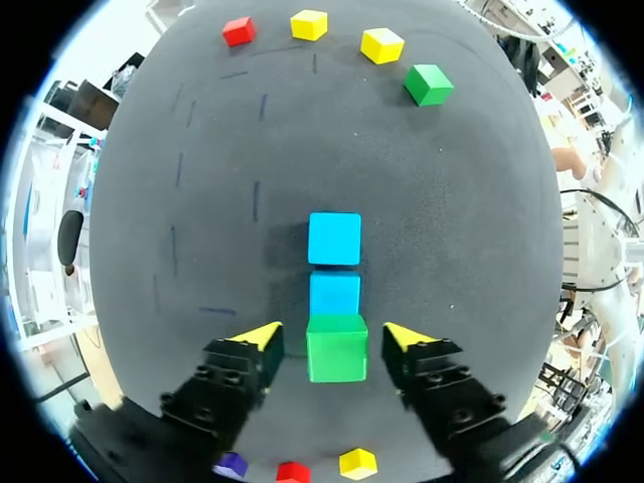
Question: Measuring distance in pixels from the image's bottom edge, which of the green cube near column 336, row 337 or the blue cube near column 334, row 231 is farther?
(A) the blue cube
(B) the green cube
Answer: A

Question: After turning the picture upside down, would the green cube near column 336, row 337 end up nearer the bottom edge than the blue cube near column 334, row 231?
(A) yes
(B) no
Answer: B

